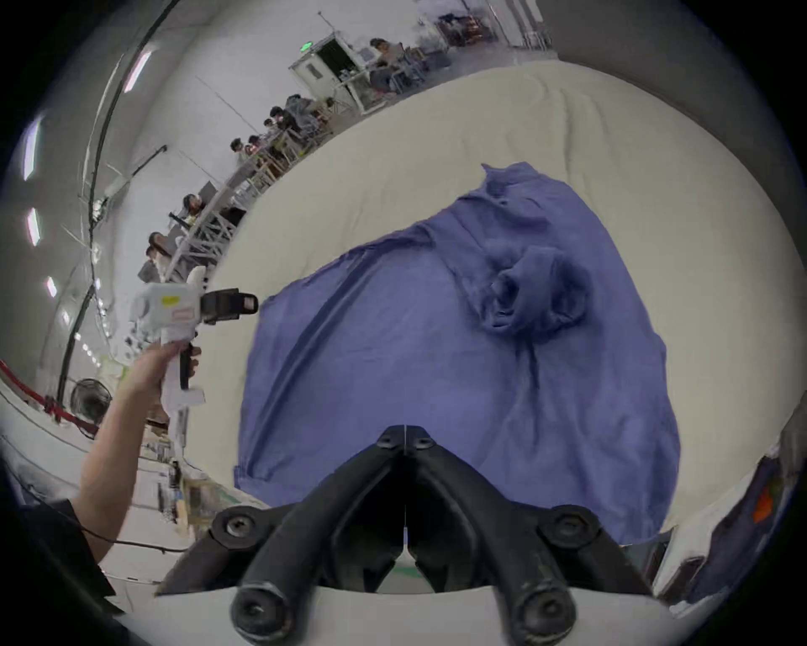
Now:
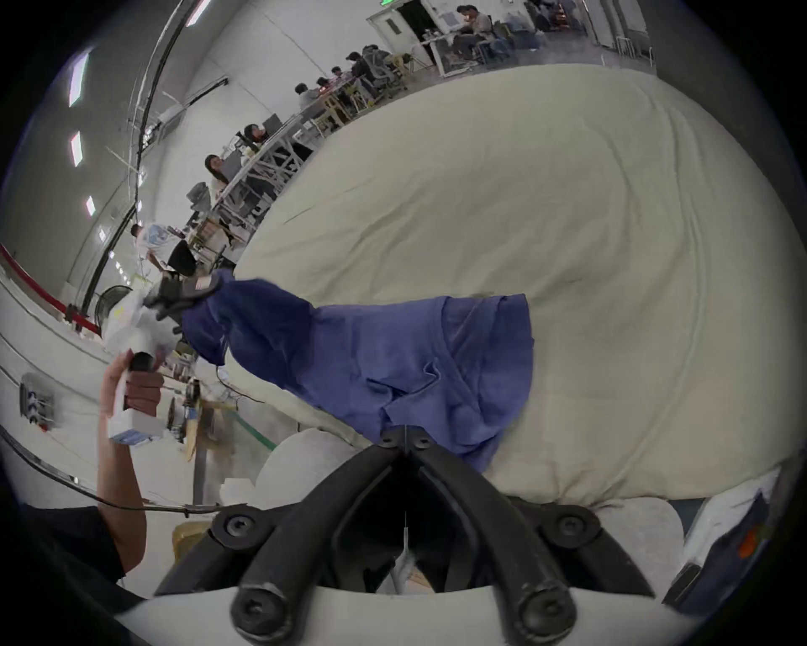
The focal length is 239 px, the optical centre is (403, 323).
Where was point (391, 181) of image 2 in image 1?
[283, 258]
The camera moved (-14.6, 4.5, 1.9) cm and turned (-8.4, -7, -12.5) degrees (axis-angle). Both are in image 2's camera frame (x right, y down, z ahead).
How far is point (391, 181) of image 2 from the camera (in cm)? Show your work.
In image 1: (283, 258)
Lens distortion: too large to triangulate
Estimated depth ≈ 48.3 cm
